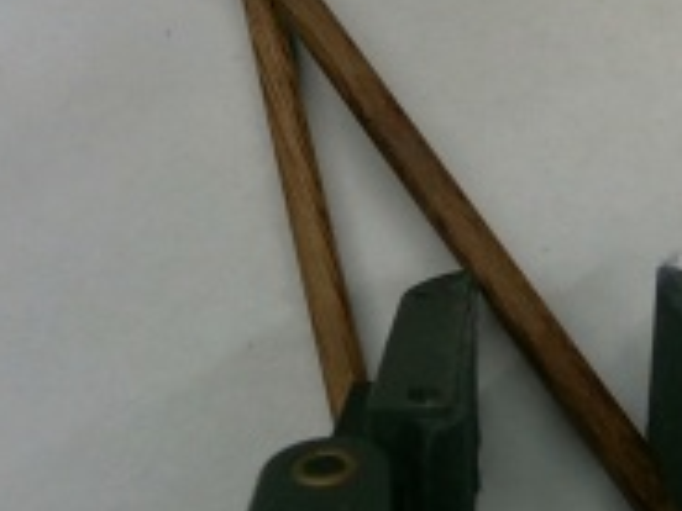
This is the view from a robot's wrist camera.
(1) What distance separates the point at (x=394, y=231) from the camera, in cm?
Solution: 11.7 cm.
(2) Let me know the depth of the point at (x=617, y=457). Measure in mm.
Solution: 102 mm.
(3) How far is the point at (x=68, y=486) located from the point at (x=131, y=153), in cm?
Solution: 4.7 cm.
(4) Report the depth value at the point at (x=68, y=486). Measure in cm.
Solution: 11.5 cm.
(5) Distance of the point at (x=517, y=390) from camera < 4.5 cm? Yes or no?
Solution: No.
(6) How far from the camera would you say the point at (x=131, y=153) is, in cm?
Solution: 12.5 cm.
